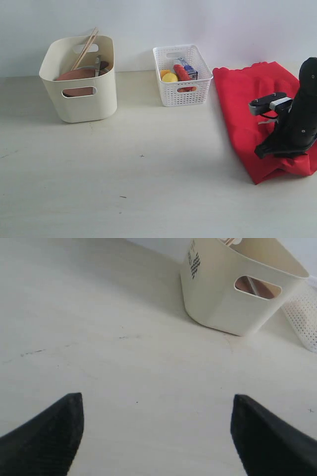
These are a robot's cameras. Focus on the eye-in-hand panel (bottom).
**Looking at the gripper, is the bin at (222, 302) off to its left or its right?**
right

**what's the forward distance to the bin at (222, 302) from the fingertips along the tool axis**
308 mm

